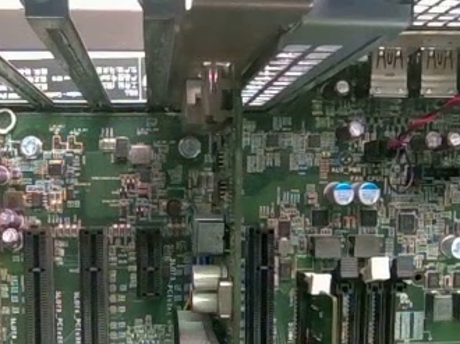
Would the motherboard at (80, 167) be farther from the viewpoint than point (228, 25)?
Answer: yes
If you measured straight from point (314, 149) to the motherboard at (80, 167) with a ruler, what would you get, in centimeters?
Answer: approximately 8.8 cm
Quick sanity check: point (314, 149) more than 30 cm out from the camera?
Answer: no
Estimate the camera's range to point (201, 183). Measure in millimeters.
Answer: approximately 206 mm
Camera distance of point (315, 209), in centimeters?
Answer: approximately 21.1 cm
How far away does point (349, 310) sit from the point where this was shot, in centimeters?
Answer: approximately 20.9 cm
